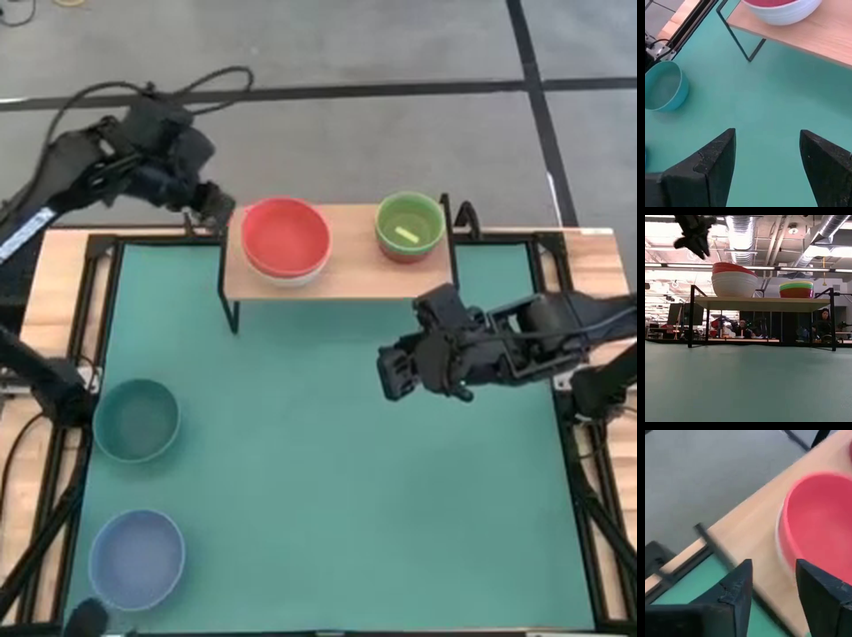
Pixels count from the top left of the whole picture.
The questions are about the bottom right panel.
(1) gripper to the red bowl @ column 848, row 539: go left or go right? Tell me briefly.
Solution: Hmm, right.
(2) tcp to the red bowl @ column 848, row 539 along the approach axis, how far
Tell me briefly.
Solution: The red bowl @ column 848, row 539: 14.0 cm.
